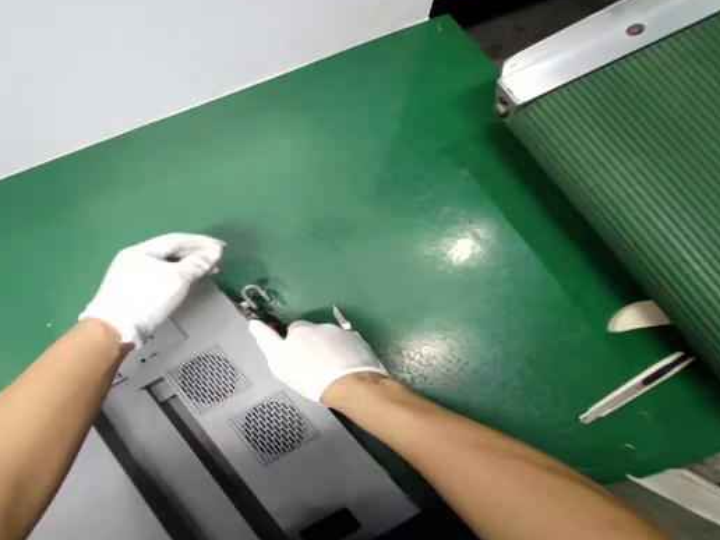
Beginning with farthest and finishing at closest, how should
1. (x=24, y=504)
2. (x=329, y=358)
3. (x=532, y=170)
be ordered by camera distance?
(x=532, y=170)
(x=329, y=358)
(x=24, y=504)

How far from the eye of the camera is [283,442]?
436mm

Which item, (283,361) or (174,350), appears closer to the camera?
(283,361)

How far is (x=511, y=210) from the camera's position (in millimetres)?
556

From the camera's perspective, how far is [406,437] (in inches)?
13.47

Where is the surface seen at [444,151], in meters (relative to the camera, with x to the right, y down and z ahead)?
(0.100, -0.194, 0.564)

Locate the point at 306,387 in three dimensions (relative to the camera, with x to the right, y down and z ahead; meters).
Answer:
(-0.050, 0.139, 0.395)

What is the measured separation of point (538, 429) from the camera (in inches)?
20.00

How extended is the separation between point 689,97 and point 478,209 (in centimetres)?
21.7

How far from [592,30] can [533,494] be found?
47.9cm

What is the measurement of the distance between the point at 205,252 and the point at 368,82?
1.263 feet

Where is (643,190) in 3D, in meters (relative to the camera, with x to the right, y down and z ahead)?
(0.246, -0.093, 0.431)

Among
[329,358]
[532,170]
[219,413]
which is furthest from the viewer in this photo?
[532,170]

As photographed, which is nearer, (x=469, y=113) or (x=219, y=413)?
(x=219, y=413)

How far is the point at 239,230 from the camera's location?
53.8 centimetres

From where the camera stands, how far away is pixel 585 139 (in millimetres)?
438

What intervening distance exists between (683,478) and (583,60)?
71.5 cm

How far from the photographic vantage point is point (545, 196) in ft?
1.826

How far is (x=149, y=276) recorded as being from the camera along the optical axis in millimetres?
339

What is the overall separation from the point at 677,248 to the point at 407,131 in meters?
0.333

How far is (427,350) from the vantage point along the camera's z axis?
1.686ft

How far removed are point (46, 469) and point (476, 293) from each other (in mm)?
442
